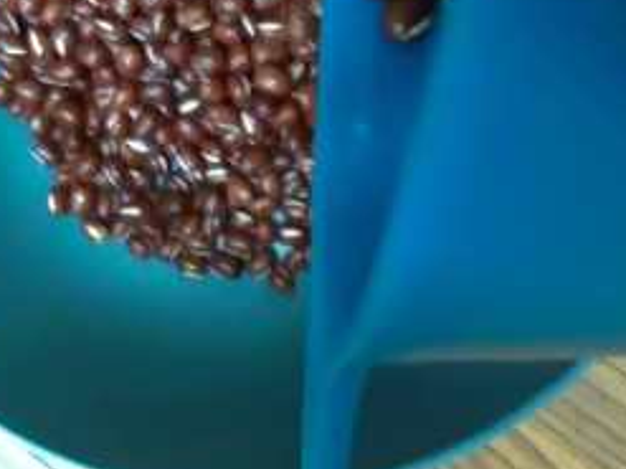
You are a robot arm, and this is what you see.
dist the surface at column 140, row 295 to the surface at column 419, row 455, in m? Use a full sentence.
The surface at column 419, row 455 lies at a distance from the surface at column 140, row 295 of about 0.086 metres.
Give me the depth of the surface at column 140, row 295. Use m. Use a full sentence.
In this image, the depth of the surface at column 140, row 295 is roughly 0.200 metres.
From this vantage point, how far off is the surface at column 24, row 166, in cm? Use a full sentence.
The estimated depth of the surface at column 24, row 166 from the camera is 19.6 centimetres.
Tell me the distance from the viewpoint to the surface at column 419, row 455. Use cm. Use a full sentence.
Along the camera's viewing axis, the surface at column 419, row 455 is 14.4 centimetres out.
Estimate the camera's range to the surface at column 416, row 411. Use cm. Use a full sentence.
The estimated depth of the surface at column 416, row 411 from the camera is 15.1 centimetres.
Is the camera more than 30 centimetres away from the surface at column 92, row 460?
Nope.
